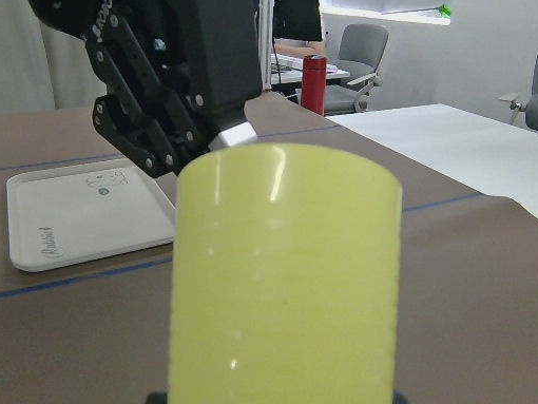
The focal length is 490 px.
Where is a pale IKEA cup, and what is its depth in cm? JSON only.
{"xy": [288, 234], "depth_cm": 12.2}
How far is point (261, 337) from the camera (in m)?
0.12
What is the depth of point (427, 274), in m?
0.57
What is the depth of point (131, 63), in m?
0.26
